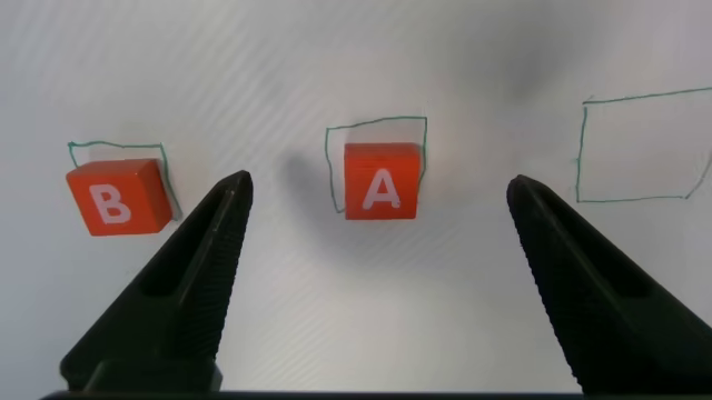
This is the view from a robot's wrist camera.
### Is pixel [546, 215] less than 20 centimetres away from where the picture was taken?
yes

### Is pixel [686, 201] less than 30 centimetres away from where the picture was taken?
yes

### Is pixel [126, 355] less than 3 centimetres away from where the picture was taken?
no

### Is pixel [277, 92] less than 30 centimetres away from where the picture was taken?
yes

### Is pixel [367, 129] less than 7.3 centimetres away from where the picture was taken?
no

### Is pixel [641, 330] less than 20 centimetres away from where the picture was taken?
yes

